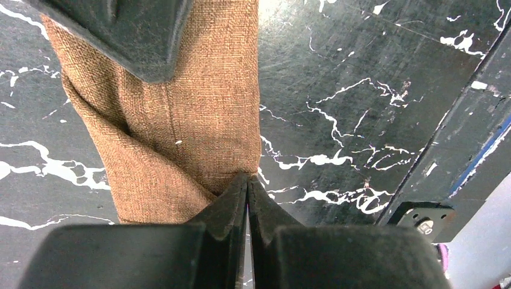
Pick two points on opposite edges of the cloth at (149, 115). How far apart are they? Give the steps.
Real size ≈ 8.0 cm
Edge pixels: (84, 122), (258, 104)
Size in pixels = √((258 − 84)² + (122 − 104)²) = 175 px
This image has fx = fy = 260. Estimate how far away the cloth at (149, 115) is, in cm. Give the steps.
Distance from the camera = focal length × real size ÷ size in pixels = 260 × 8.0 ÷ 175 = 11.9 cm
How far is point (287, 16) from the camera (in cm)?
13.0
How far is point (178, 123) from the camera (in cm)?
12.6
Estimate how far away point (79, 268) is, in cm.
3.0
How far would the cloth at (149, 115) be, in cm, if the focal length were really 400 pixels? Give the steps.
Distance from the camera = focal length × real size ÷ size in pixels = 400 × 8.0 ÷ 175 = 18.3 cm
